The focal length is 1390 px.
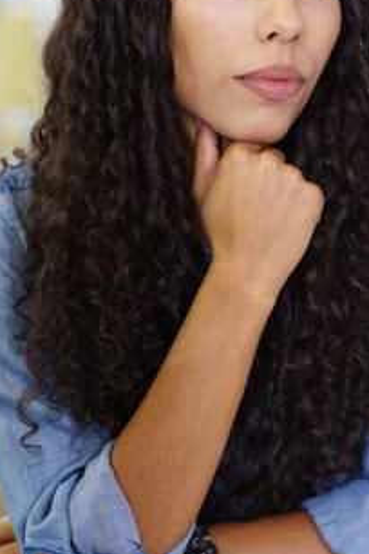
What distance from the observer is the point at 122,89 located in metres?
1.30

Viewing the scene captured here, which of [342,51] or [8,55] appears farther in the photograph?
[8,55]

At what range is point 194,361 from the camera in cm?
118

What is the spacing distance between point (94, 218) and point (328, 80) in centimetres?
29

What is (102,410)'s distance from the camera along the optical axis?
125cm

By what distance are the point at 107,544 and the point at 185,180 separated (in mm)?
364

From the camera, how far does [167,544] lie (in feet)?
3.81

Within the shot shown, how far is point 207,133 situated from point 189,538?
38 cm

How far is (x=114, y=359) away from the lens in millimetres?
1255

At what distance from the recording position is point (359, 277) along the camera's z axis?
1.34m

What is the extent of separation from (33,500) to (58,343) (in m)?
0.14

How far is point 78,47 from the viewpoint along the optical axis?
130 centimetres

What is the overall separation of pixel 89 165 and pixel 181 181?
91 millimetres

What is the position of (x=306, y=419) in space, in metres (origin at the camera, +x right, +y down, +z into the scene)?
(0.11, 0.13, 1.31)

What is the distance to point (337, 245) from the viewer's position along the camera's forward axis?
1.35m

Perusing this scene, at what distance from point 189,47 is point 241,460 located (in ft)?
1.29

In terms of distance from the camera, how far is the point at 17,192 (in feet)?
4.37

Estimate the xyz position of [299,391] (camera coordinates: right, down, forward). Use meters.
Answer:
(0.11, 0.11, 1.32)

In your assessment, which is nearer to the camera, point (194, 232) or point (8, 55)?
point (194, 232)

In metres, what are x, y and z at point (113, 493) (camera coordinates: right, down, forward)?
(-0.06, 0.18, 1.16)
